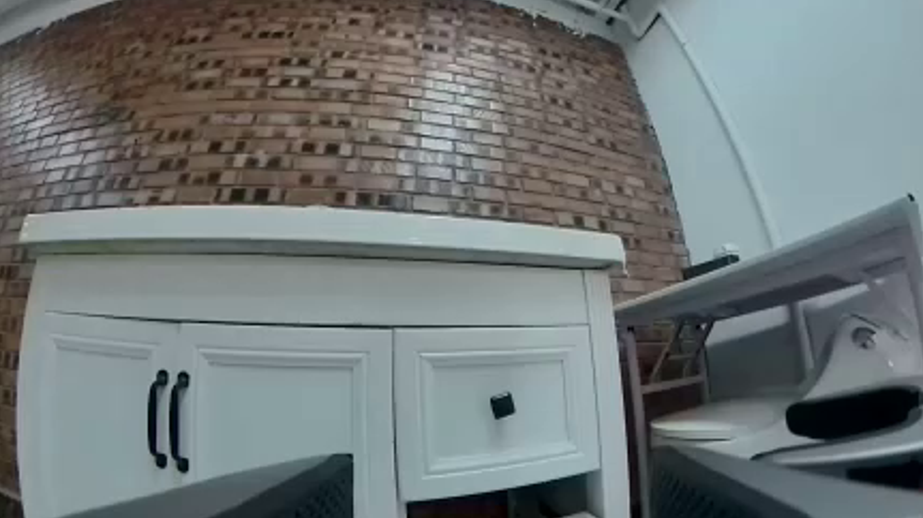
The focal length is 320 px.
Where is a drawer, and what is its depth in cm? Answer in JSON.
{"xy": [463, 444], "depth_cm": 39.3}
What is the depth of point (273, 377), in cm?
34.5
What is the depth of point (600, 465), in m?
0.433
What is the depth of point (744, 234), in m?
1.002
